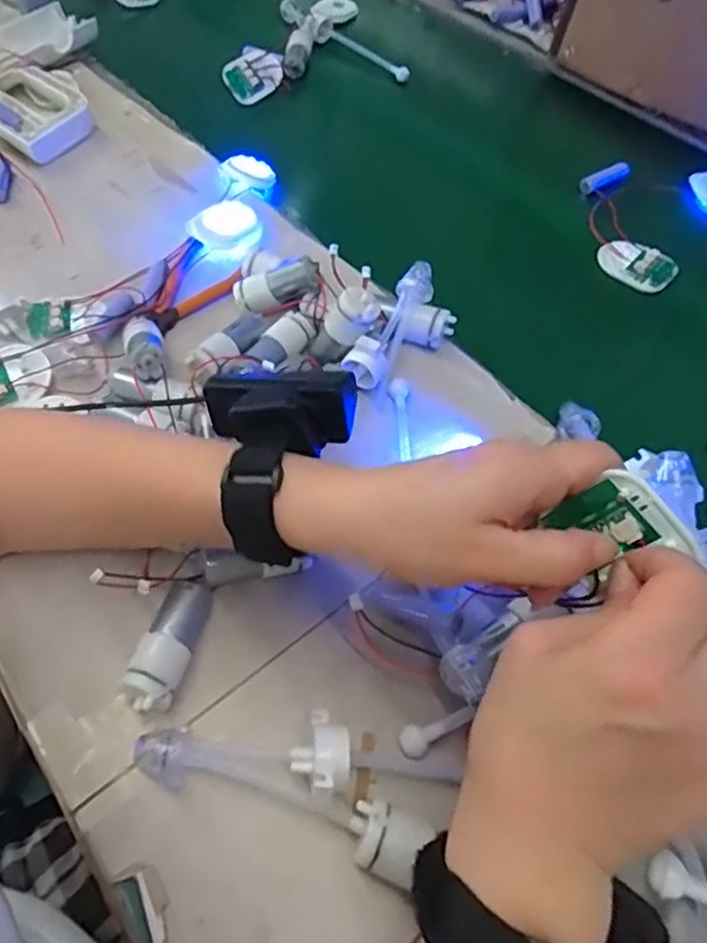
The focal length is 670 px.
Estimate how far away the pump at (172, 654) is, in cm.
34.0
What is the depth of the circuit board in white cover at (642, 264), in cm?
54.5
